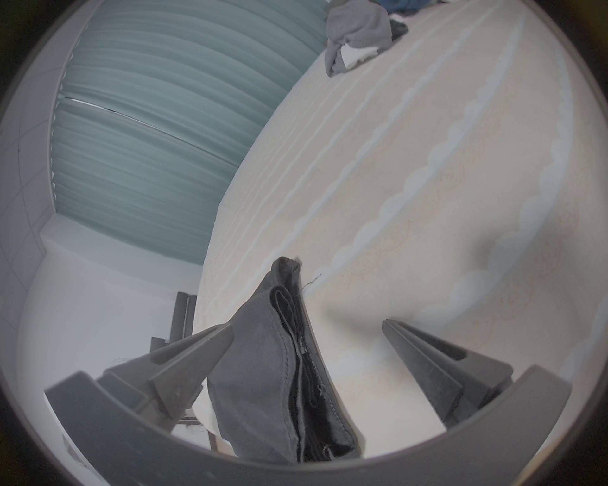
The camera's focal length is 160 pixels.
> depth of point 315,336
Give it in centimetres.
I'd say 12.9 centimetres.
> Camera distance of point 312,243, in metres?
Looks like 0.174 metres.
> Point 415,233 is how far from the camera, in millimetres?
It's roughly 94 millimetres from the lens.
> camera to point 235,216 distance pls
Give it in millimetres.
Looks like 537 millimetres.
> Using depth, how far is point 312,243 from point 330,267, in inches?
It comes to 1.6 inches.
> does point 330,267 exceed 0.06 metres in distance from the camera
Yes
